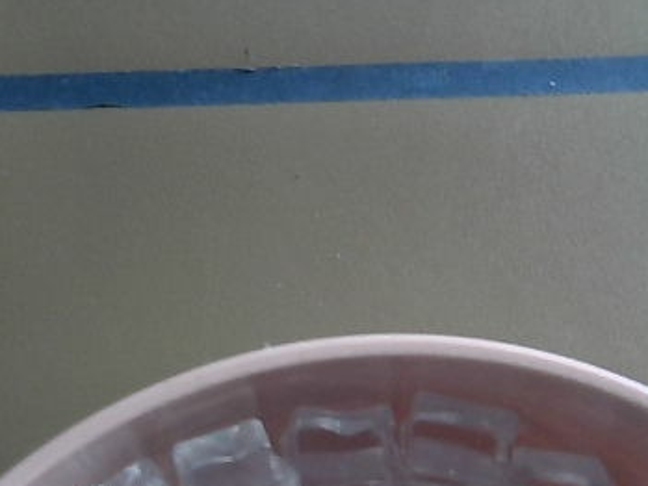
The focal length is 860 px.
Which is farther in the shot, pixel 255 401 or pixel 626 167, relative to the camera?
pixel 626 167

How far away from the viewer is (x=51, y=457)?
0.448ft

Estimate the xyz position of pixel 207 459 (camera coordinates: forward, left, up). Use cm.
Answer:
(18.2, 2.5, -4.7)

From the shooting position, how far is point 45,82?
0.791 ft

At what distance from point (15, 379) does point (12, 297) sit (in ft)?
0.074

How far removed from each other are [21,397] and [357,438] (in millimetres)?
101

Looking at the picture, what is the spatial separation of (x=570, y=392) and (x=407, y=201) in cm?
10.2

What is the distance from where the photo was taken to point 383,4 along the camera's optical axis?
24.7cm

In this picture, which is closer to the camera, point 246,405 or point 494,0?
point 246,405

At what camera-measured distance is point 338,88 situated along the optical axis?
0.244m

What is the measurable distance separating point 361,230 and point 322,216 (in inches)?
0.46

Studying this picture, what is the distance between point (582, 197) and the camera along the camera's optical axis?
0.802ft

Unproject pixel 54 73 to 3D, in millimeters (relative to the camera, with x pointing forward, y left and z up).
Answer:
(242, 75, 47)

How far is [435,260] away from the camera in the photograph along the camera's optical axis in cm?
24.1

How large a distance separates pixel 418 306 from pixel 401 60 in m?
0.069

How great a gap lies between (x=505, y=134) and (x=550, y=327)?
5.6cm

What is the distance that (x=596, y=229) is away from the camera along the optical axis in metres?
0.244

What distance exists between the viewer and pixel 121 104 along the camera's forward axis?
24.1cm

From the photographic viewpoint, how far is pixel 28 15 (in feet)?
0.797

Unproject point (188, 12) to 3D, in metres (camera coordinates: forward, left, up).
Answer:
(0.245, 0.038, 0.064)

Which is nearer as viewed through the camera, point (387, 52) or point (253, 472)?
point (253, 472)
